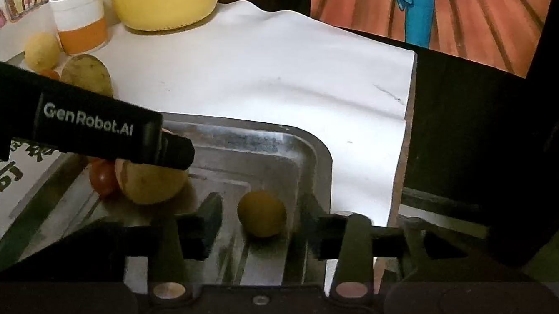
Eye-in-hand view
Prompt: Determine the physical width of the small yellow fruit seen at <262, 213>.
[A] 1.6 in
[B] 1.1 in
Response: [B]

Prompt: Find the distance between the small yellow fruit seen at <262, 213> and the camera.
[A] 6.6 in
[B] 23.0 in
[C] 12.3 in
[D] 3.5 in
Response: [A]

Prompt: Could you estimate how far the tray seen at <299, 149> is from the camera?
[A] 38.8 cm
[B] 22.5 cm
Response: [B]

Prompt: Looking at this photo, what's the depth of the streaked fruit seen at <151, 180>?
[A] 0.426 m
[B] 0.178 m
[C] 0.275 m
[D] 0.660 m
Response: [B]

